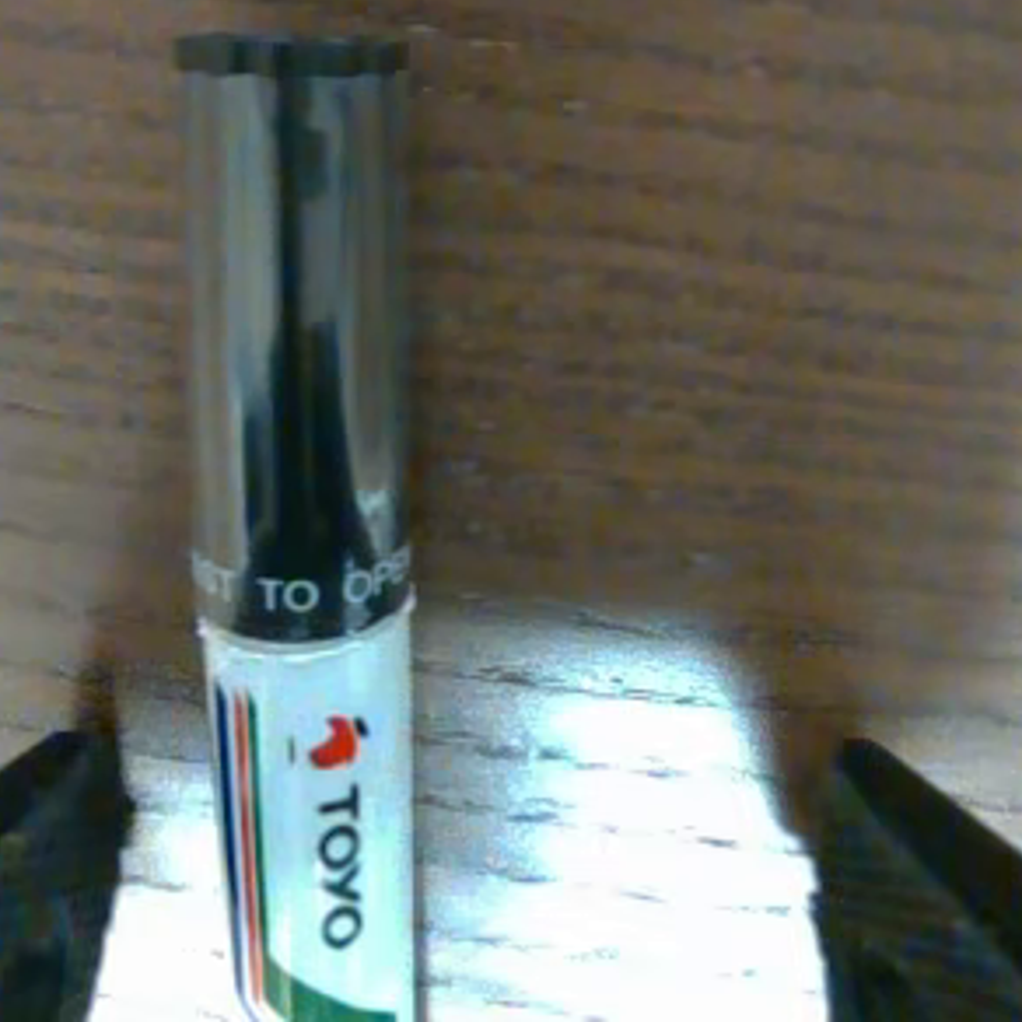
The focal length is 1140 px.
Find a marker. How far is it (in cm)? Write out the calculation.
Pixel: (299, 561)
Edge pixels: (193, 529), (403, 527)
Size in pixels = √((403 − 193)² + (529 − 527)²) = 210 px
True size ≈ 1.4 cm
Distance = focal length × true size / size in pixels = 1140 × 1.4 / 210 = 7.6 cm
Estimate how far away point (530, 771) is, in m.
0.096
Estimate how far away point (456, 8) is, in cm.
7.7
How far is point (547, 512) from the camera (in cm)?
8.9
